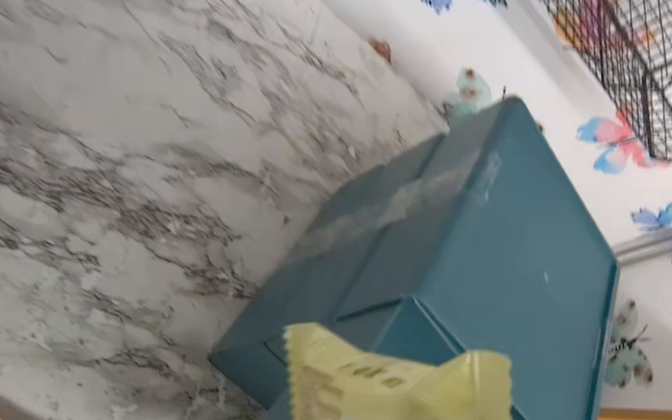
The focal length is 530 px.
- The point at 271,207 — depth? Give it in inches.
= 19.8
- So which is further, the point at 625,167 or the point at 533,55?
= point at 625,167
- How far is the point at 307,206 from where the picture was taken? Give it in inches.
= 20.7
